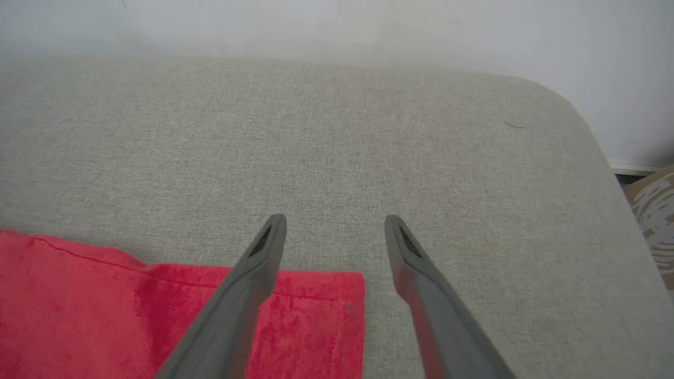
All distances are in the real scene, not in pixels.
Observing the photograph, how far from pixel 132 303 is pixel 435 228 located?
7.55 inches

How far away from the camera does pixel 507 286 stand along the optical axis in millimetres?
170

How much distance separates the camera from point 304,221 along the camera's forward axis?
0.584 ft

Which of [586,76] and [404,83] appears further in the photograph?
[586,76]

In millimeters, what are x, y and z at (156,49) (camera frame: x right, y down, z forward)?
(-270, -211, 384)

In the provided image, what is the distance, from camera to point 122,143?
0.659 ft

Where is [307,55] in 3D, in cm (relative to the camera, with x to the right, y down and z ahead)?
(-4.1, -19.9, 38.4)

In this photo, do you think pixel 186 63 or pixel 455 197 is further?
pixel 186 63

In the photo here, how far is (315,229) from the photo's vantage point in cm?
17.6

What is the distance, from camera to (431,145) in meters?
0.223

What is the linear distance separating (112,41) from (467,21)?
1.663 feet

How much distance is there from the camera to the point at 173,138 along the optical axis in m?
0.206

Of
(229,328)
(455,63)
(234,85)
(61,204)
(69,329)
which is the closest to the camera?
(229,328)

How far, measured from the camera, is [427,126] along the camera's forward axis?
234 mm

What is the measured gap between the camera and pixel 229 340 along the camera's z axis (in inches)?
2.41

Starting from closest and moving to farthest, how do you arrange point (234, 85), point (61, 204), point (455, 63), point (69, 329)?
point (69, 329) < point (61, 204) < point (234, 85) < point (455, 63)

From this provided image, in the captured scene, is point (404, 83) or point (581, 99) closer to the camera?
point (404, 83)

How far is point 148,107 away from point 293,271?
19.6 cm

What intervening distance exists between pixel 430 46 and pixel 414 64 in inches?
1.28

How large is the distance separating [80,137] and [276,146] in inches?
6.23

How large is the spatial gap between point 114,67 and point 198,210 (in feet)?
0.682

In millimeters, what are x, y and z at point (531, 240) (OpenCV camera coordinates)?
(144, 38, 188)

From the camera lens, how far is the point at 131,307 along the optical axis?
140 millimetres
